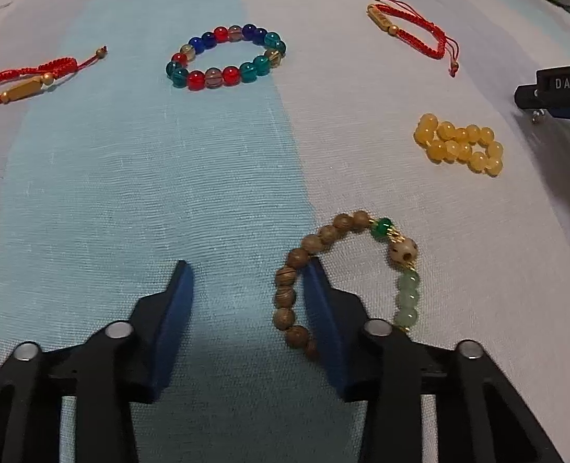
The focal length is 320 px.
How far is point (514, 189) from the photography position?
0.15 m

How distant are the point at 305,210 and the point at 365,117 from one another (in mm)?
65

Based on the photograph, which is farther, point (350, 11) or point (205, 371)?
point (350, 11)

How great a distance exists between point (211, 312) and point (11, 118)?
173 millimetres

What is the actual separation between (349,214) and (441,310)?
5.6 cm

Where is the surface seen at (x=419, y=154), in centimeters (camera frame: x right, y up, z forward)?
(6.8, 3.6, 14.8)

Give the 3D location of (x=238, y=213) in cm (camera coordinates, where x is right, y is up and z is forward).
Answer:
(-1.9, 0.7, 12.7)

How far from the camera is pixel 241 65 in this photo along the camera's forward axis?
0.15 m

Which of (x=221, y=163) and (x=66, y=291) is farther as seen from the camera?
(x=221, y=163)

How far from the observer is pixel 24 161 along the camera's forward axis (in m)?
0.12

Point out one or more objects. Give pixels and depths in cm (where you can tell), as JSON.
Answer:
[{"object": "multicoloured bead bracelet", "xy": [225, 58]}, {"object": "bedsheet", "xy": [165, 175], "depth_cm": 13.1}, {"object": "wooden bead bracelet", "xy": [302, 264]}, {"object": "yellow bead bracelet", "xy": [459, 144]}]

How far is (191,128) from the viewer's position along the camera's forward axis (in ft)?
0.47

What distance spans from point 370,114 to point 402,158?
1.18 inches

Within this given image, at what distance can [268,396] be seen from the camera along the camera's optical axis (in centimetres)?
10.1

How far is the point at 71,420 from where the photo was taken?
84 mm

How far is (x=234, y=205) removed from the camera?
0.421 ft

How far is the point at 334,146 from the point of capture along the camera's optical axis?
14.5 cm

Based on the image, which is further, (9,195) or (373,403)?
(9,195)
